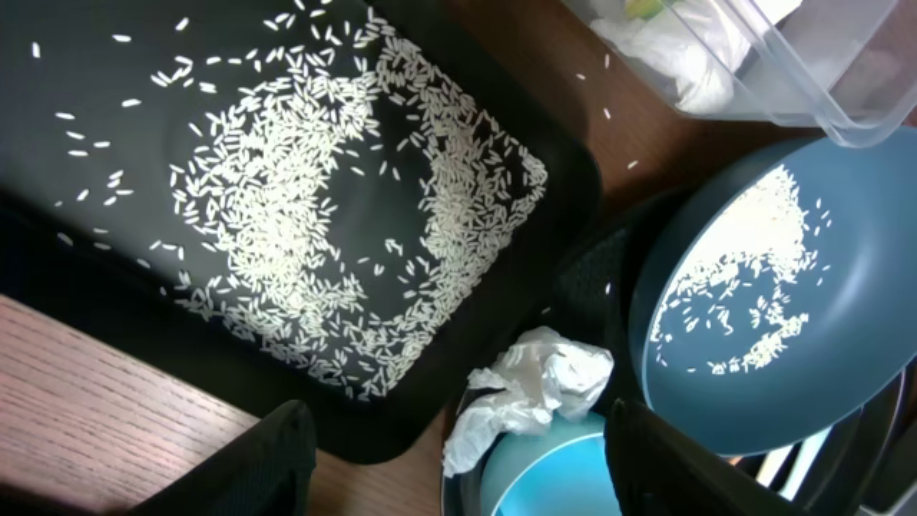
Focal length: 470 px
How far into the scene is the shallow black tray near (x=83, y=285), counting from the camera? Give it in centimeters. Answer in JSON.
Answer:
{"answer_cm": 19.8}
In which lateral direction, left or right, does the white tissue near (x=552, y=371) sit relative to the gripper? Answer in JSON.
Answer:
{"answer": "right"}
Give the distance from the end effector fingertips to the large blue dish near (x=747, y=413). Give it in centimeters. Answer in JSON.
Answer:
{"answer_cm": 29.0}
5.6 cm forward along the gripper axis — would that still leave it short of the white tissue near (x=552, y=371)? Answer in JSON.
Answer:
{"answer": true}
